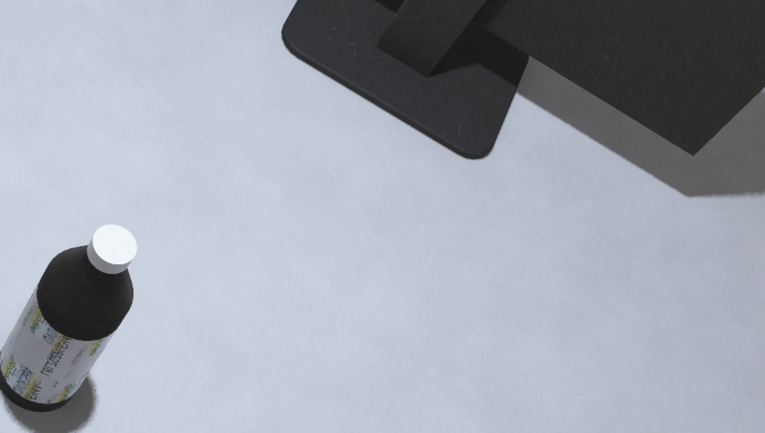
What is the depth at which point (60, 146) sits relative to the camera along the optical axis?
1400 millimetres

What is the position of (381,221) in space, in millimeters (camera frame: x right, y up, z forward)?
(-1, -4, 1500)

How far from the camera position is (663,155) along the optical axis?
169.0 centimetres

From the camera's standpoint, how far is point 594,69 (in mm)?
1559

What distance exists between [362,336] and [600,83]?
335mm

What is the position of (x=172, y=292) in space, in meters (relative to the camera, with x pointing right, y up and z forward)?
(-0.165, -0.060, 1.373)

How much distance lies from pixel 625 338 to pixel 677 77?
0.773ft

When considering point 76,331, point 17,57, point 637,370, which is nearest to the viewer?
point 76,331

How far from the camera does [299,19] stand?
1.567m

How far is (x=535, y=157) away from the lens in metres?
1.616

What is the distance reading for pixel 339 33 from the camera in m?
1.579

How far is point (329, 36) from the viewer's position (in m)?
1.572

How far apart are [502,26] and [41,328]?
22.00 inches

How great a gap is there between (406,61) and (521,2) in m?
0.126

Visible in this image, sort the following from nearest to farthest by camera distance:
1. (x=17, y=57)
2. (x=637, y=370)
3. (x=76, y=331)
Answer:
(x=76, y=331)
(x=17, y=57)
(x=637, y=370)

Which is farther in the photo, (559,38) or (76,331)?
(559,38)

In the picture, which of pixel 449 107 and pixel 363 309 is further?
pixel 449 107

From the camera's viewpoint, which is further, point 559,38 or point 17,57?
point 559,38

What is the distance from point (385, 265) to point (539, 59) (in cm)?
24.9

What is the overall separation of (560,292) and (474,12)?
25.9cm

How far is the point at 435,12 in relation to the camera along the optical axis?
153.6cm

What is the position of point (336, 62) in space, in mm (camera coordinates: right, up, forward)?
(-42, 138, 1559)

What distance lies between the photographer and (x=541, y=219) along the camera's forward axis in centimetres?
157.9
